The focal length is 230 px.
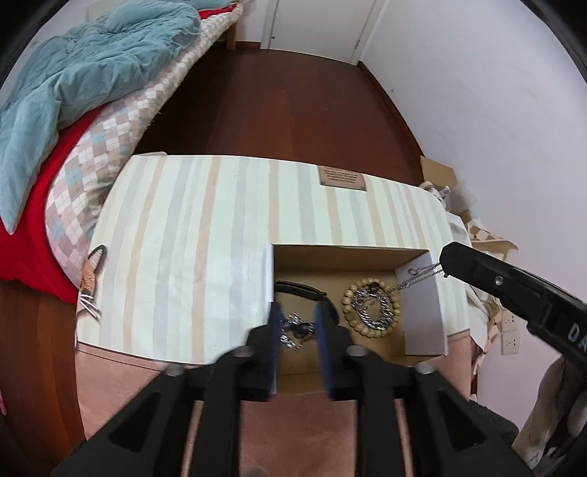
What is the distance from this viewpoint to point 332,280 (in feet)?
0.84

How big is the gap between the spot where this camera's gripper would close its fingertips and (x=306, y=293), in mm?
103

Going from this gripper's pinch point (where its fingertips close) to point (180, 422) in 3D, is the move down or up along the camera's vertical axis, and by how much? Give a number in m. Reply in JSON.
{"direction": "down", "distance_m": 0.019}

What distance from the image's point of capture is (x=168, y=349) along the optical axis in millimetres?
192

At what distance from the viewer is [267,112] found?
40.09 inches

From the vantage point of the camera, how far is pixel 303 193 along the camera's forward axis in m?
0.30

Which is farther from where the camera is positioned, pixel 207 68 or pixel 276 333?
pixel 207 68

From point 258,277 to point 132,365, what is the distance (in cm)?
18.2

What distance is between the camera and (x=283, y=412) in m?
0.19

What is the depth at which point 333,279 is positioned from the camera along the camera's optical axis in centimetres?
25.7

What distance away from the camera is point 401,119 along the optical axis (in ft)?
3.90

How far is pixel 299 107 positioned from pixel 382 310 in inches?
47.76

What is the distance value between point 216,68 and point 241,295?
1.72 meters

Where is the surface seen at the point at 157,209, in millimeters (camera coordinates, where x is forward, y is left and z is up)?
(246, 177, 50)

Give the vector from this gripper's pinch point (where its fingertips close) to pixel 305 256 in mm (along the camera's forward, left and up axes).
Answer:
(81, -9, 27)

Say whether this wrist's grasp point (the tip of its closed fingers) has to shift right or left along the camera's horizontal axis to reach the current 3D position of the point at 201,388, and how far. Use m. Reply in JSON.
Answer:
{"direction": "left", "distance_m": 0.033}

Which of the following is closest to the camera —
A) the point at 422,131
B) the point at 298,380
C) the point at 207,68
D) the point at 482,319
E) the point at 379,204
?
the point at 298,380

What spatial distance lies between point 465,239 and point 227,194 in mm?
718

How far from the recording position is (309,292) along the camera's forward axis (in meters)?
0.23

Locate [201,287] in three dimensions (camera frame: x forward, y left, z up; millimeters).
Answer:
(226, 101, -42)

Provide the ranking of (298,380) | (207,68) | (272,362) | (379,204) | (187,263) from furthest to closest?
(207,68) → (379,204) → (187,263) → (298,380) → (272,362)

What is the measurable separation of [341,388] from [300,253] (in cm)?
14.6

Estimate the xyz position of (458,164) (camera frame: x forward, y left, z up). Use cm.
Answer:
(80.3, -77.4, 39.7)

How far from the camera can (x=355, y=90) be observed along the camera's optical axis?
1357 mm

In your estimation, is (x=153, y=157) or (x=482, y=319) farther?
(x=482, y=319)

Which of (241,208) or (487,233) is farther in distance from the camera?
(487,233)

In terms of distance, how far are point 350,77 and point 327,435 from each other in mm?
2149
